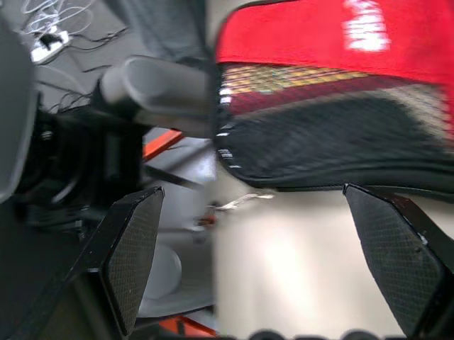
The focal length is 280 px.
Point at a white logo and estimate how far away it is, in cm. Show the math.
Position in the image: (366, 33)
Opposite edges: (345, 25), (384, 25)
Apparent size = 384 − 345 = 39 px
True size ≈ 2.1 cm
Depth = focal length × true size / apparent size = 280 × 2.1 / 39 = 15.1 cm
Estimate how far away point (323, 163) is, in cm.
14.2
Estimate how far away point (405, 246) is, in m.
0.069
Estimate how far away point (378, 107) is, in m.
0.141
